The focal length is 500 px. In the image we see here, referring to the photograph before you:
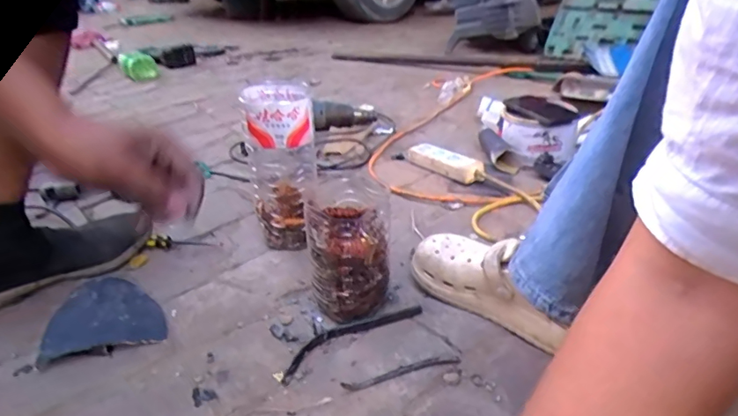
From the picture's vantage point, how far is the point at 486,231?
0.80 meters

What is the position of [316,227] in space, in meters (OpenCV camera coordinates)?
(-0.061, 0.023, 0.578)

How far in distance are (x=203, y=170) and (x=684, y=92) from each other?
3.045ft

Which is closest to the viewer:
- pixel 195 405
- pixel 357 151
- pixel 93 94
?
pixel 195 405

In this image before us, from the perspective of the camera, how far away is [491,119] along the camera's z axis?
1.16 m

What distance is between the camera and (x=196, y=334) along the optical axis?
2.033 feet

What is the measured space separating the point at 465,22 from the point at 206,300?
149.4 cm

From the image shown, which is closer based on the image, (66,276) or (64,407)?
(64,407)

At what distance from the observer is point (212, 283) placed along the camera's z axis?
710mm

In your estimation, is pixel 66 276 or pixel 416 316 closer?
pixel 416 316

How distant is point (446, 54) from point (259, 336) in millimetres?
1493

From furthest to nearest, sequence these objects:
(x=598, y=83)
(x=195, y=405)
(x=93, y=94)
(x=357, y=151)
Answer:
(x=93, y=94), (x=598, y=83), (x=357, y=151), (x=195, y=405)

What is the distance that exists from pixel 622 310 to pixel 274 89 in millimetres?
592

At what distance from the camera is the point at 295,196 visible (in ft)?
2.43

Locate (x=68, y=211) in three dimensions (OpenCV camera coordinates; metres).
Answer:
(-0.543, 0.006, 0.897)

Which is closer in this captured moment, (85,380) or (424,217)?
(85,380)

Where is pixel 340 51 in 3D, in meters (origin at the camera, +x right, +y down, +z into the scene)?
(-0.116, -0.632, 2.008)

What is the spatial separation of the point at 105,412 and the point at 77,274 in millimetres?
282

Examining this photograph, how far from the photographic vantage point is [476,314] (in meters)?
0.62

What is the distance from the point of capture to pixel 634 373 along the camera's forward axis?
0.779 ft

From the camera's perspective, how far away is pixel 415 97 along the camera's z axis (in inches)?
56.92

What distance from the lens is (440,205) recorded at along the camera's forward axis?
0.86m

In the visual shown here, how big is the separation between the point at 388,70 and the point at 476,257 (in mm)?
1198
